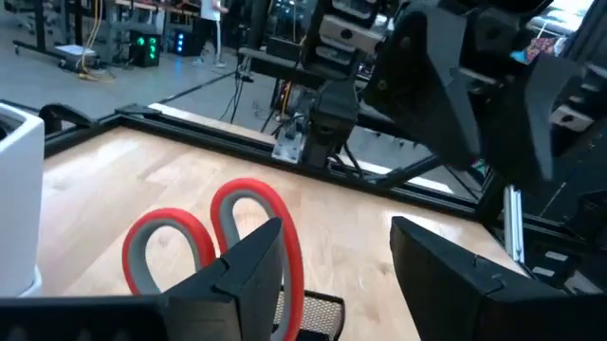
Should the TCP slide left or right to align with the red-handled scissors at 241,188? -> Left
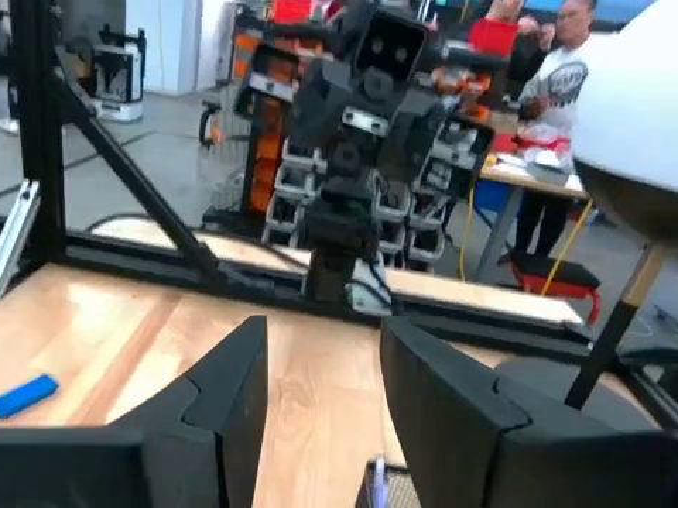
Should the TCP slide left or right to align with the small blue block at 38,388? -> Left
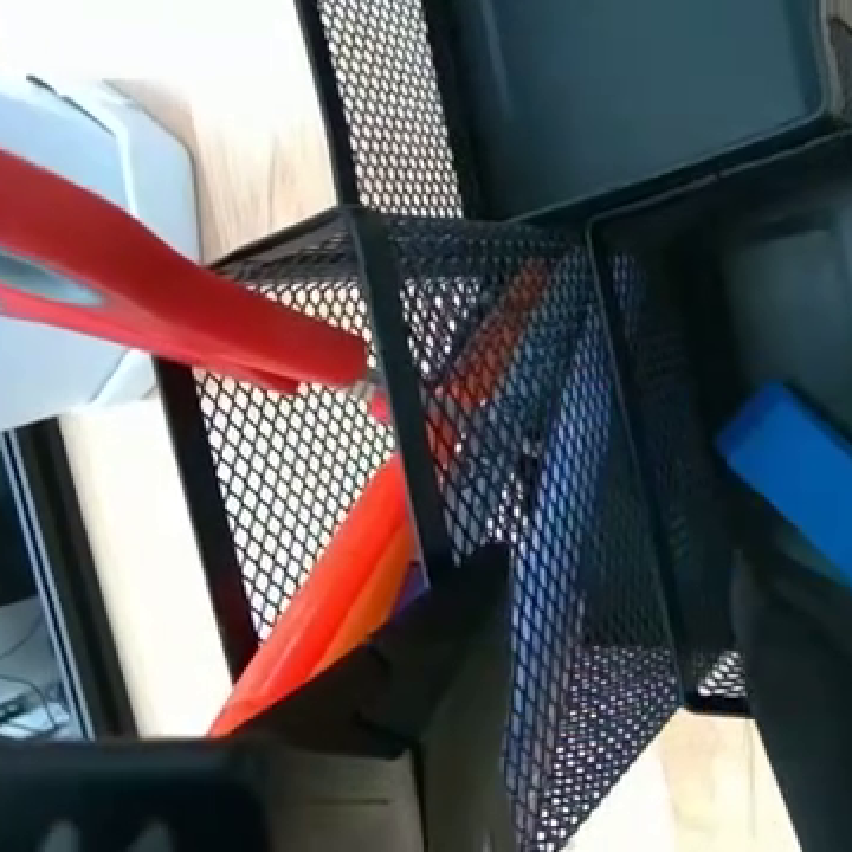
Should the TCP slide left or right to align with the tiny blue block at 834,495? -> Right
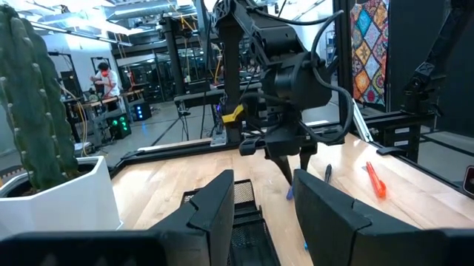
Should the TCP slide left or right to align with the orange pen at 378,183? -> Right
